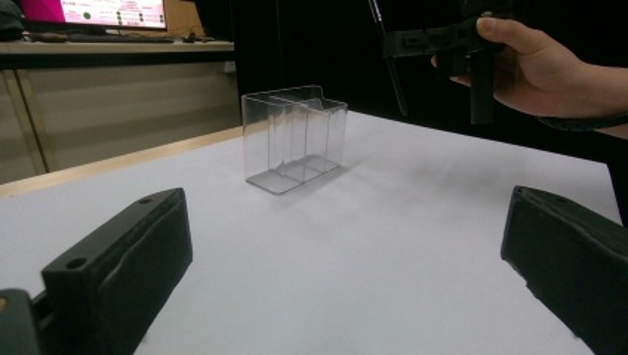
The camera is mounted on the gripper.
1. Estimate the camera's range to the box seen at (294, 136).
About 13.6in
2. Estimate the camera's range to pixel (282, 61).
About 48.1in
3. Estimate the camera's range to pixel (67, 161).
About 51.2in
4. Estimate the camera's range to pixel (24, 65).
About 33.1in
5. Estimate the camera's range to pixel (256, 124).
About 13.8in
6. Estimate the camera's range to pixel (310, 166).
About 15.1in
